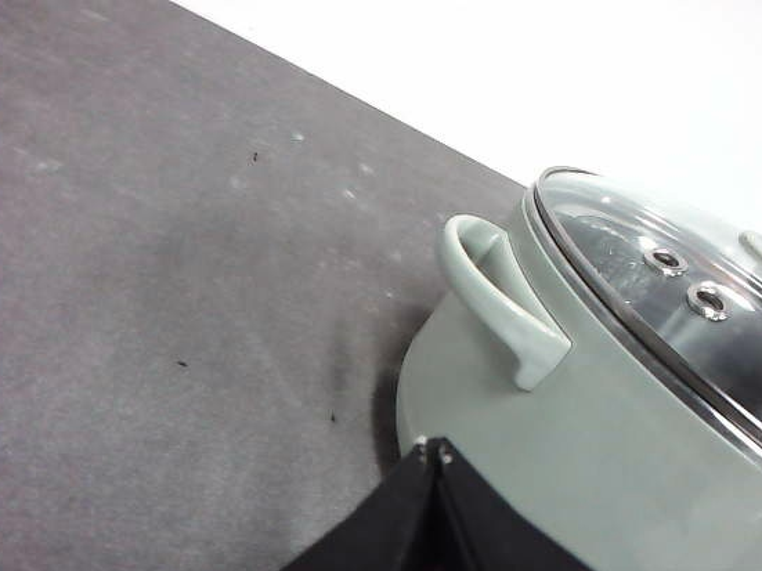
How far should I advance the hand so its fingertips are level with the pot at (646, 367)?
0.061m
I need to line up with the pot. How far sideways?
right by 0.065m
